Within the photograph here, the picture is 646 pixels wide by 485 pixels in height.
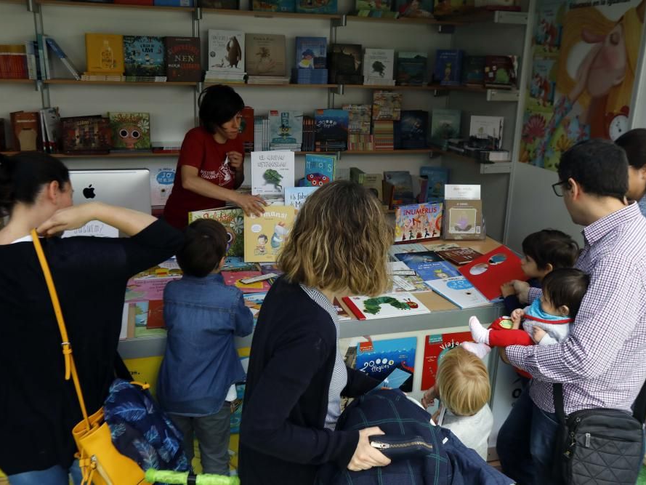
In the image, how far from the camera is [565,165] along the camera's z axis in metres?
1.74

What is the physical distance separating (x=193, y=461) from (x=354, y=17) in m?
3.84

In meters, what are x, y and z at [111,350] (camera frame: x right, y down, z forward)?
(-0.56, 0.29, 1.51)

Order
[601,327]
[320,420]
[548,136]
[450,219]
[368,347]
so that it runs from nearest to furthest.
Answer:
[320,420] < [601,327] < [368,347] < [450,219] < [548,136]

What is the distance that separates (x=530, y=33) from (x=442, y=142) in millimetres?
1225

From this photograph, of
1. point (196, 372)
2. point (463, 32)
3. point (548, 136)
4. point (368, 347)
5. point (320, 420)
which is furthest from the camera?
point (463, 32)

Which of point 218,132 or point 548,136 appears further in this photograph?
point 548,136

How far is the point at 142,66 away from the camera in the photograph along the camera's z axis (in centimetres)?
454

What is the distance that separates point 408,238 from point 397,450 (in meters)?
1.93

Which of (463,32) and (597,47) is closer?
(597,47)

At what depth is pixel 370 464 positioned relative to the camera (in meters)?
1.20

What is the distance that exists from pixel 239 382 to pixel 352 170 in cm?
309

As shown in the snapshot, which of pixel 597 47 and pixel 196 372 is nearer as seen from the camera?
pixel 196 372

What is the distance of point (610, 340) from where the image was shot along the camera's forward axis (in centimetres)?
159

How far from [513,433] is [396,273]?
88 centimetres

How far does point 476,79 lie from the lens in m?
4.71

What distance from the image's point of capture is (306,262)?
3.90 feet

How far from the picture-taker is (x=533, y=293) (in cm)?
229

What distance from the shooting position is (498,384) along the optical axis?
262cm

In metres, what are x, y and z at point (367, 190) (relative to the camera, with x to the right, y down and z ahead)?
(0.10, -0.11, 1.26)

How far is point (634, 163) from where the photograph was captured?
1966 millimetres

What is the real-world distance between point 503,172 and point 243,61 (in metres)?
2.28

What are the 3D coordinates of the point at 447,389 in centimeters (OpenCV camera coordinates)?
(40, 47, 186)
